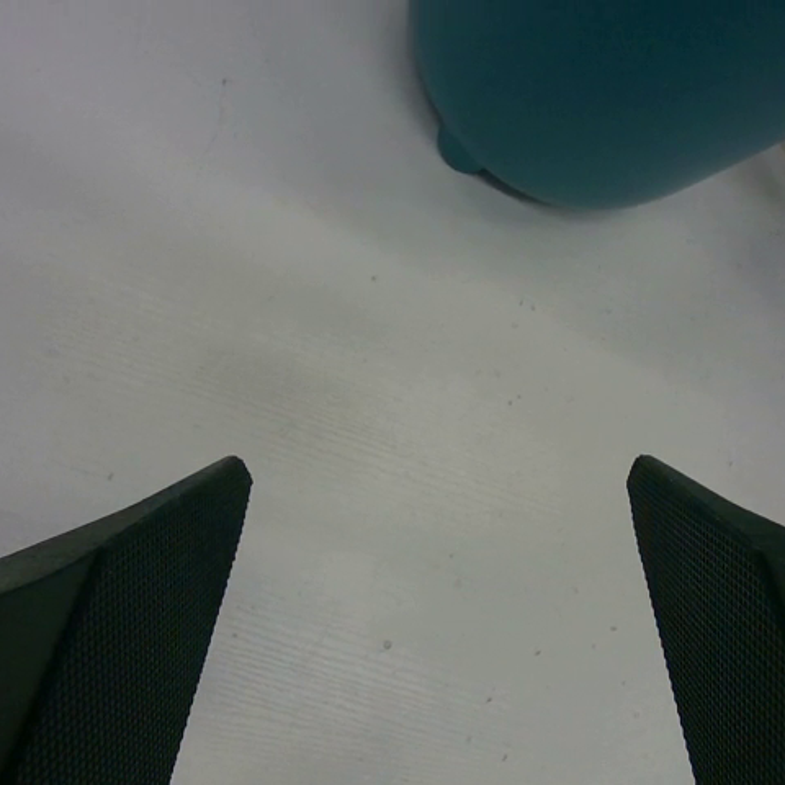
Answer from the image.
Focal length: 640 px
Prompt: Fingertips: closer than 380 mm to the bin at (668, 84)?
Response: yes

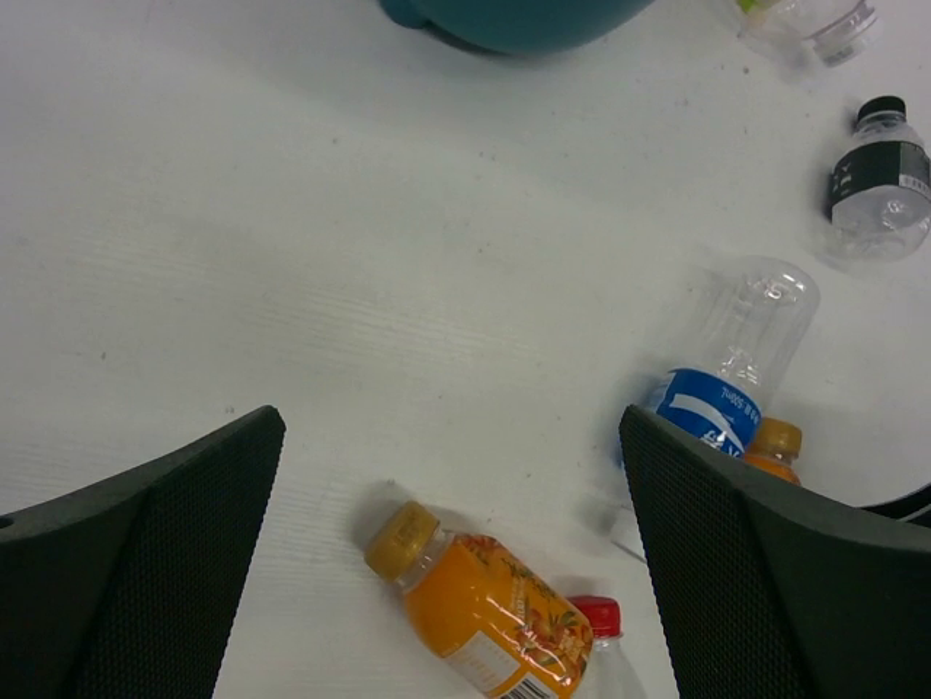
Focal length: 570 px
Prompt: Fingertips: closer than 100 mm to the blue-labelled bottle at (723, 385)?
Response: no

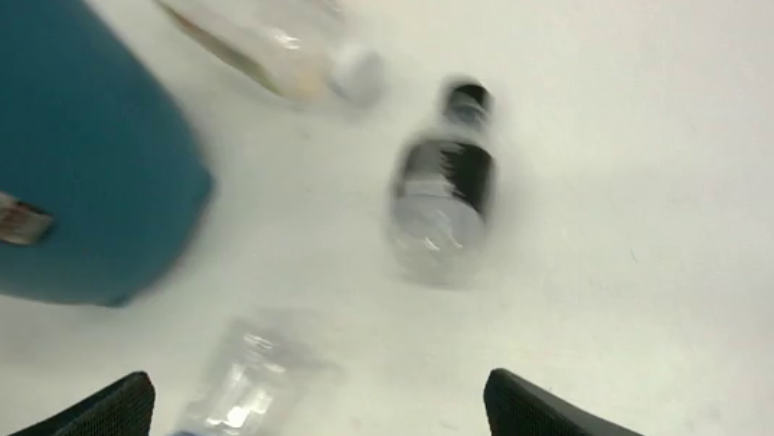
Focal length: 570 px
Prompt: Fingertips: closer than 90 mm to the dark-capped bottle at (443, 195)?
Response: no

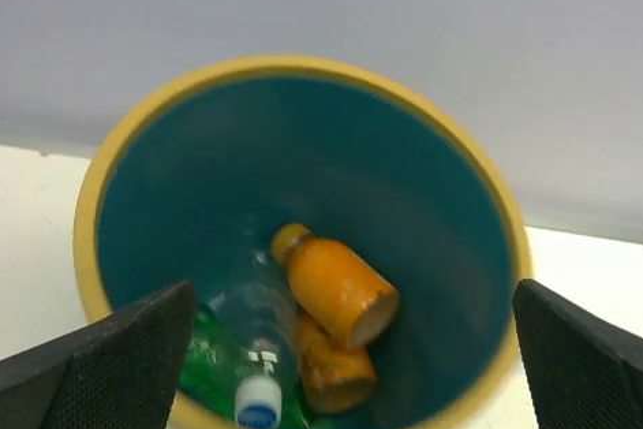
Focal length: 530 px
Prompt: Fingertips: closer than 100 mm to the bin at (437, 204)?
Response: no

